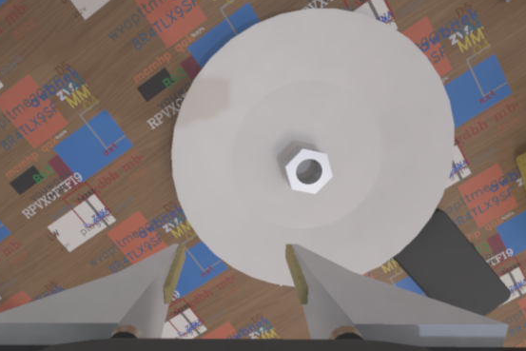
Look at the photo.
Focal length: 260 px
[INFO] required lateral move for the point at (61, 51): left
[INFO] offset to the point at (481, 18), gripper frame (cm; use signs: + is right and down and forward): 22.2, -13.0, 17.0
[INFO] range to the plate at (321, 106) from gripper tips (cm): 18.9
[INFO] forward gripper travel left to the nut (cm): 15.0
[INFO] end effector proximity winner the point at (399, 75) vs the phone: point at (399, 75)
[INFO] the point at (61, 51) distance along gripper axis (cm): 16.2
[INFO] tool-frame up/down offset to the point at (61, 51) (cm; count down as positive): -10.1
